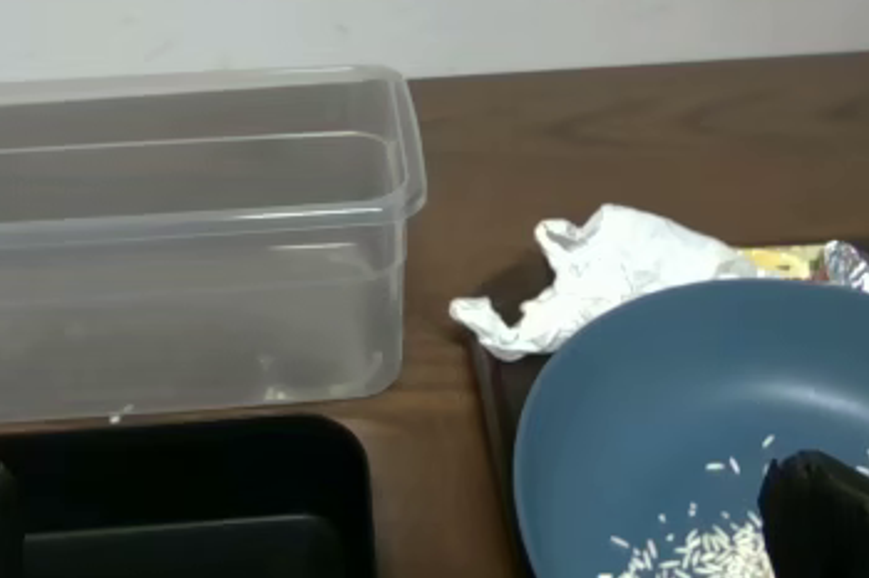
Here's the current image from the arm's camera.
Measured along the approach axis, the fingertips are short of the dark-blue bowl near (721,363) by 0.183 meters.
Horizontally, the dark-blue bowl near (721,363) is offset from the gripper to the right.
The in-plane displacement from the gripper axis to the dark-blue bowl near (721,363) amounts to 0.128 meters to the right and 0.117 meters down.
